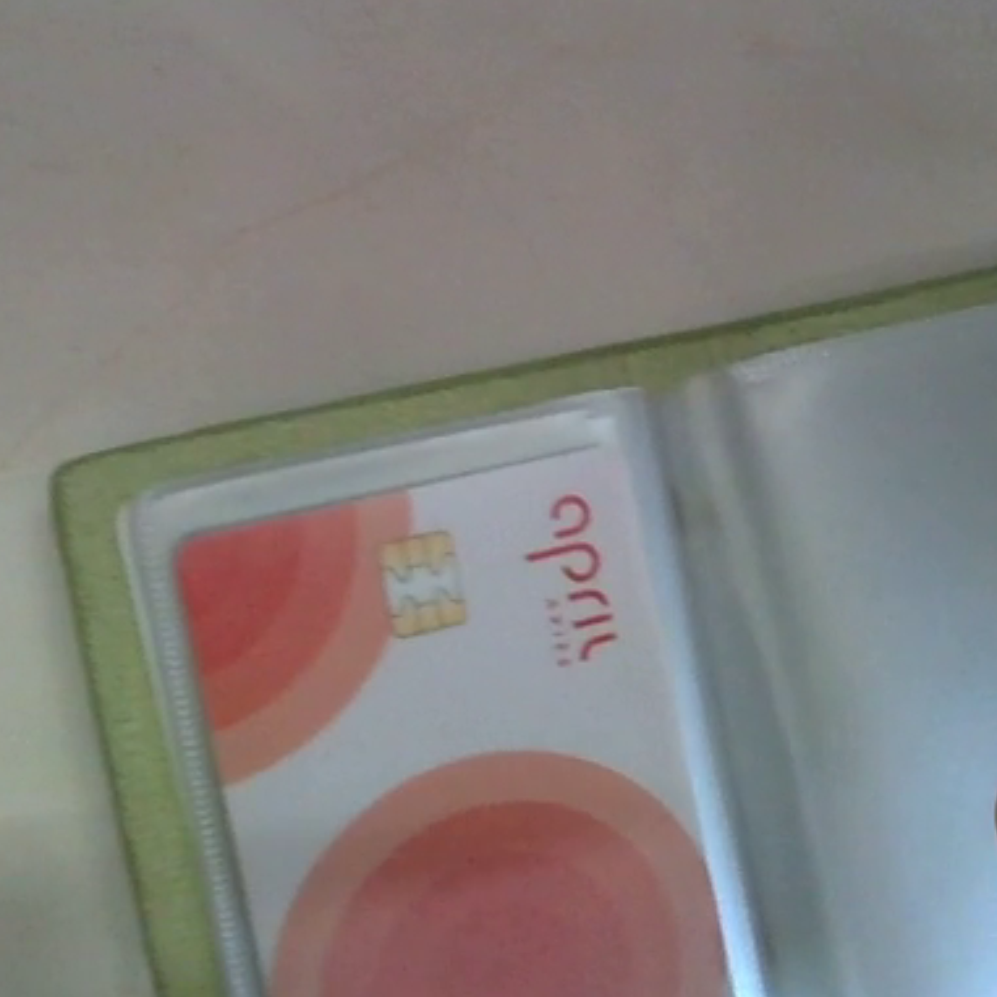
Find the left/right offset of the card holder seen at (951, 556) relative to the tips of the gripper. Tell me briefly.
I'd say 6.7 centimetres right.
Along the tool's pointing axis, how far past the tip is the credit card seen at (443, 817)? Tell me briefly.
Approximately 2.7 centimetres.
How much should the hand move in the plane at right angles to the fingers to point right at the credit card seen at (443, 817)? Tell me briefly.
Just 0.5 centimetres left and 3.6 centimetres down.
How far is the card holder seen at (951, 556) beyond where the jaws currently end, along the gripper axis? Tell me briefly.
Looks like 5.2 centimetres.
